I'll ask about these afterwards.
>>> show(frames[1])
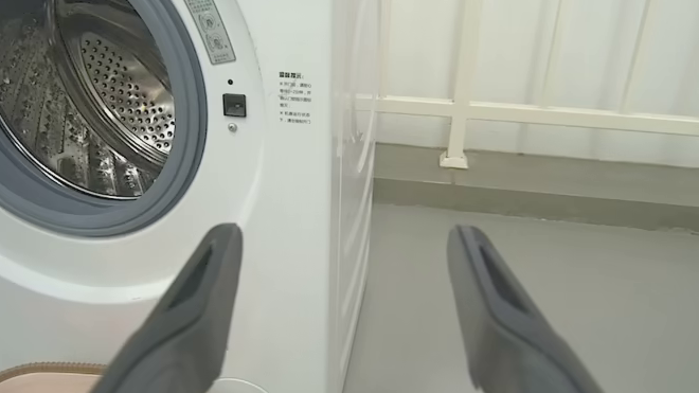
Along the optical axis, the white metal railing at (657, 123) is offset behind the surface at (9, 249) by 685 mm.
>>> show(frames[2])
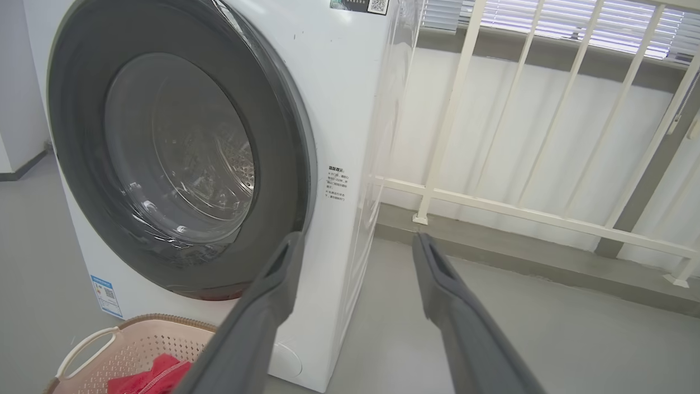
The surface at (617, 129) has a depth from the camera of 1101 mm.
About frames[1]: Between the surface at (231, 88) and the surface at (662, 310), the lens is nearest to the surface at (231, 88).
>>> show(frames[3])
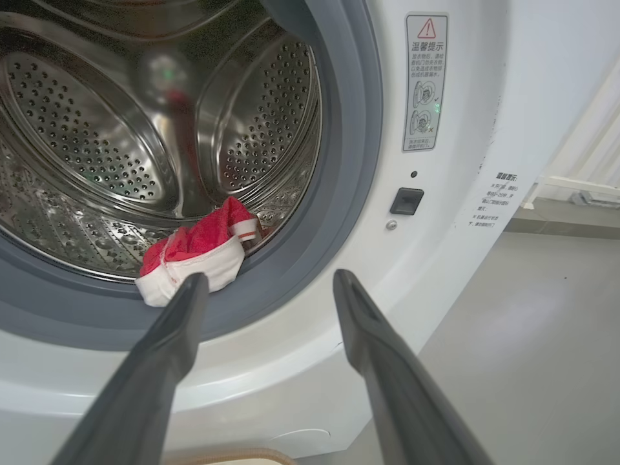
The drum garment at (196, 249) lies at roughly 280 mm from the camera.
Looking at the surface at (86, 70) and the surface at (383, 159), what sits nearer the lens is the surface at (383, 159).
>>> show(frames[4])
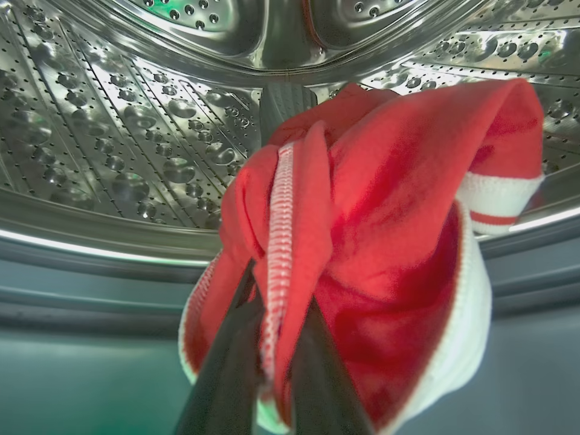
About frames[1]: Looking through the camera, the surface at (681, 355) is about 884 mm away.
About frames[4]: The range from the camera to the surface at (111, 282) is 131 mm.
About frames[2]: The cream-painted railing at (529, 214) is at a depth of 1205 mm.
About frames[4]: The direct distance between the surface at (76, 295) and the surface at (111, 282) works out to 14 mm.
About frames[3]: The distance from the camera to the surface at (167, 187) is 549 mm.
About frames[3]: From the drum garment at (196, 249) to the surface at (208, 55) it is 336 mm.
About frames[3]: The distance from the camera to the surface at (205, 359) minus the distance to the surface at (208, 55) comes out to -147 mm.
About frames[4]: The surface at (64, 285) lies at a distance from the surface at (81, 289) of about 7 mm.
